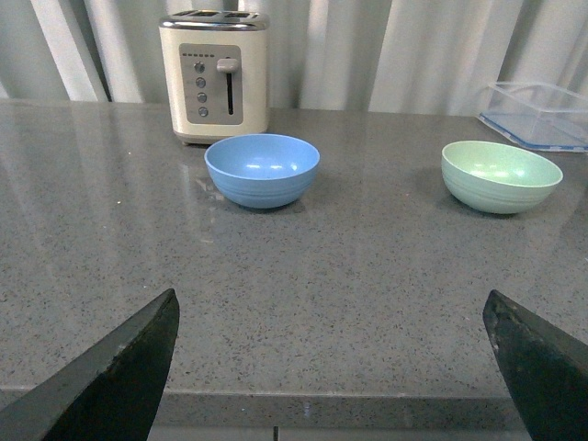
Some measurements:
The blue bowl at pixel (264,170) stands six centimetres high.
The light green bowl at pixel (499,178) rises five centimetres from the counter.
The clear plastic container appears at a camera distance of sixty-two centimetres.
